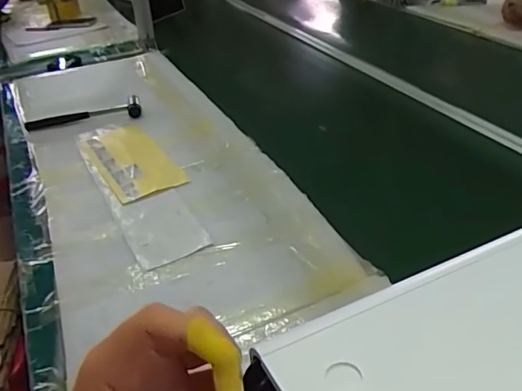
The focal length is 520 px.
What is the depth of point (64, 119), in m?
1.106
